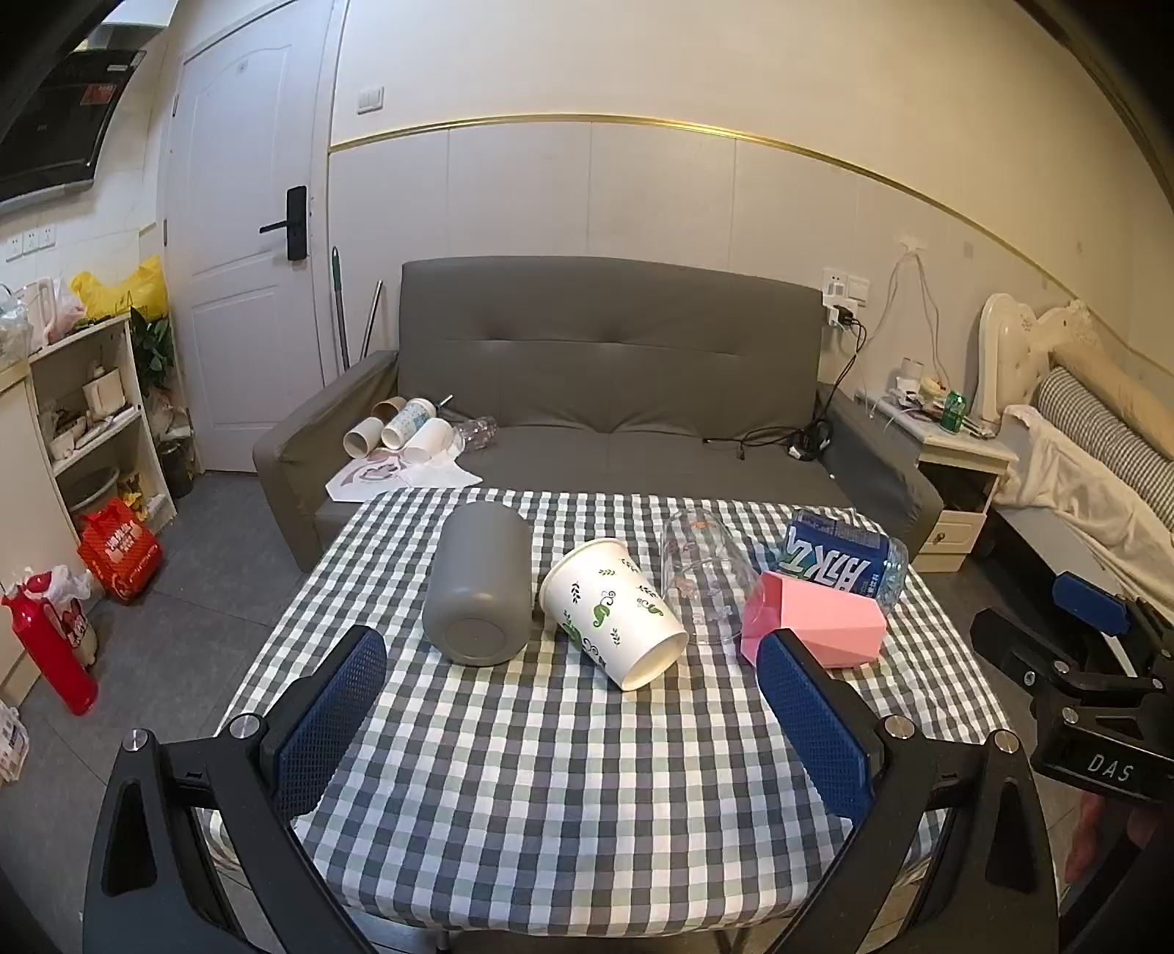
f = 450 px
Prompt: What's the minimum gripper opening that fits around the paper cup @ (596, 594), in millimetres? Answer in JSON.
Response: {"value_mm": 58}

